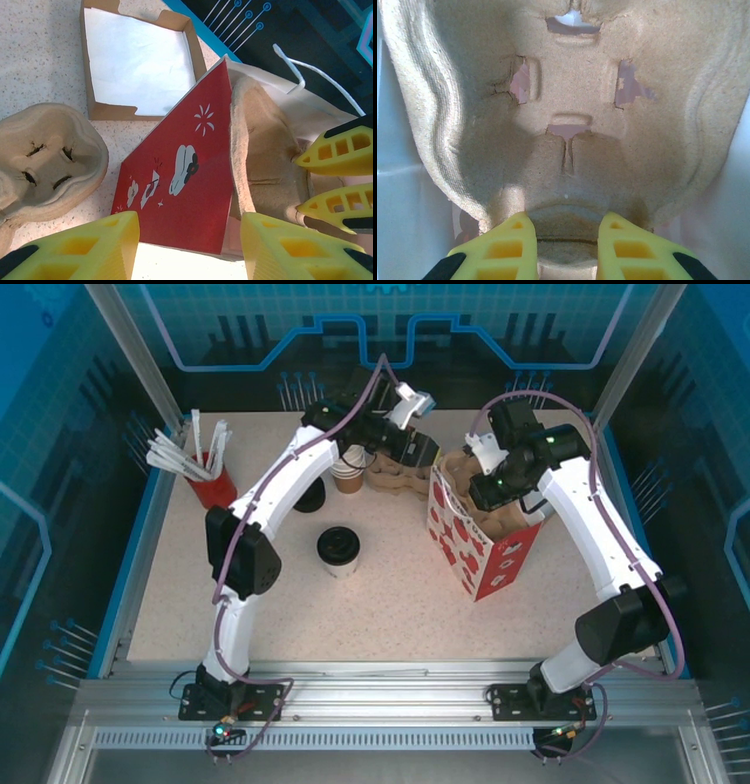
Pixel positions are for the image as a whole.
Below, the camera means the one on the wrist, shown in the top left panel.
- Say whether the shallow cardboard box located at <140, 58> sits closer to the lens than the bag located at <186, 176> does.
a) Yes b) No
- b
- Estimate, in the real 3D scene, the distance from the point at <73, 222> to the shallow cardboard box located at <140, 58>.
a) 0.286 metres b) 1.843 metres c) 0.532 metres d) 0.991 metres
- a
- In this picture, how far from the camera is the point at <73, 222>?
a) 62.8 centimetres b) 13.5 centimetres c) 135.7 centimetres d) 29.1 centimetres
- d
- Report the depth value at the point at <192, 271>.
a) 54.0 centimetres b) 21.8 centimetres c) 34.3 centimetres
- c
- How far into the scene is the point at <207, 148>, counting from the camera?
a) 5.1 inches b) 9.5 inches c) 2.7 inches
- a
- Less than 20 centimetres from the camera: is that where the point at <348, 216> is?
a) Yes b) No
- a
